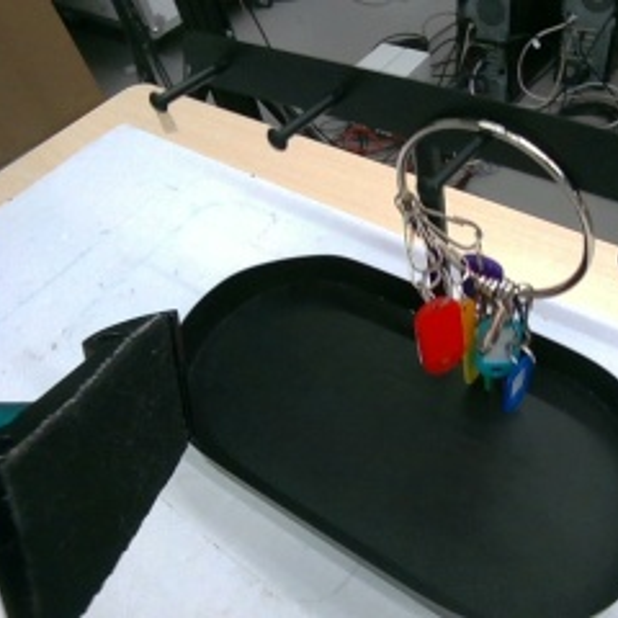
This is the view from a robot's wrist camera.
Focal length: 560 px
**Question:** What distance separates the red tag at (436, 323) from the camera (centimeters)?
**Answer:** 24.9 cm.

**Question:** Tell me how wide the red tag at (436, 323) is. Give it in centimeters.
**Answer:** 2.2 cm.

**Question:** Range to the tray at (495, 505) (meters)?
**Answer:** 0.297 m.

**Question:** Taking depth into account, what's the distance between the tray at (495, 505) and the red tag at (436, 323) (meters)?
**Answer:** 0.115 m.

